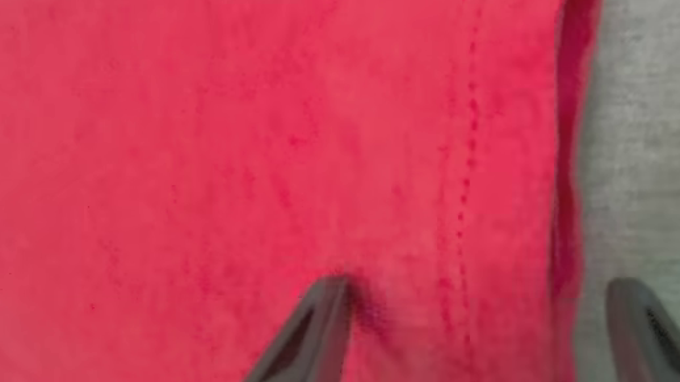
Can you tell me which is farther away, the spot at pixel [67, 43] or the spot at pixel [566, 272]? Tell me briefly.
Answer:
The spot at pixel [67, 43] is the farther one.
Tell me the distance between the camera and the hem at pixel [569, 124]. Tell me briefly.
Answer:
The camera is 10.0 cm from the hem at pixel [569, 124].
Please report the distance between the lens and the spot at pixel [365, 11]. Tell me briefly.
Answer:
Estimated at 11.5 cm.
